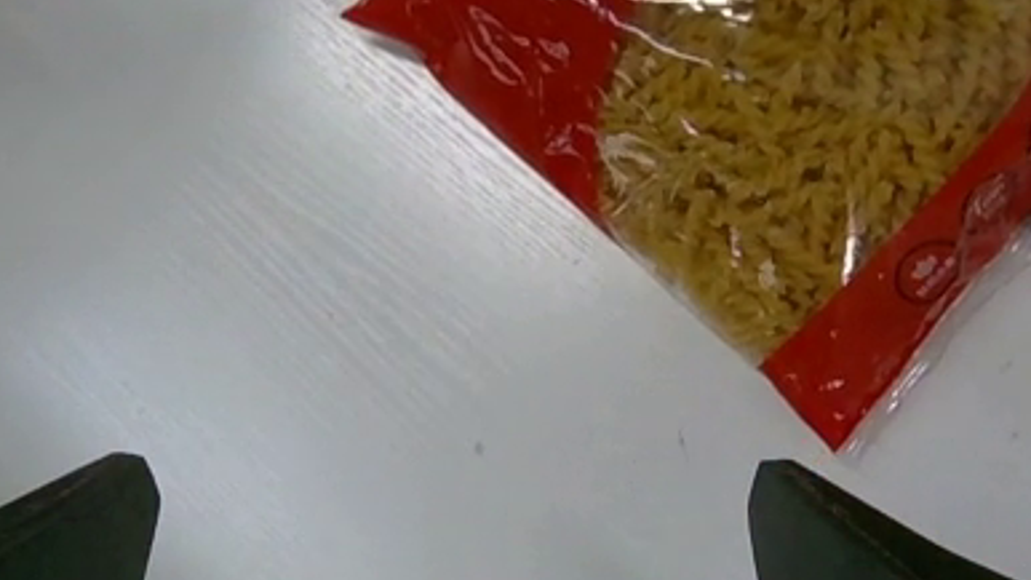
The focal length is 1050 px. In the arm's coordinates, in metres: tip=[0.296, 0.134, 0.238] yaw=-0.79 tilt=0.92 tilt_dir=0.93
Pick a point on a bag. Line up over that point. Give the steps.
Bag: pixel (799, 38)
Spot straight below the gripper: (605, 419)
Gap right in the picture ≈ 0.064 m
Gap up in the picture ≈ 0.116 m
Picture right, in the arm's axes = (cos(yaw), sin(yaw)) = (cos(-0.79), sin(-0.79)) = (0.704, -0.710)
Picture up, in the arm's axes = (-sin(yaw), cos(yaw)) = (0.710, 0.704)
Move = gap right × picture right + gap up × picture up = 0.064 × (0.704, -0.710) + 0.116 × (0.710, 0.704) = (0.127, 0.036) m
New position = tip + move = (0.296, 0.134) + (0.127, 0.036) = (0.423, 0.170) m
Distance to move = √(0.127² + 0.036²) = 0.132 m
Lined up to begin with (within 0.02 m)? 0.132 ≥ 0.02, so no
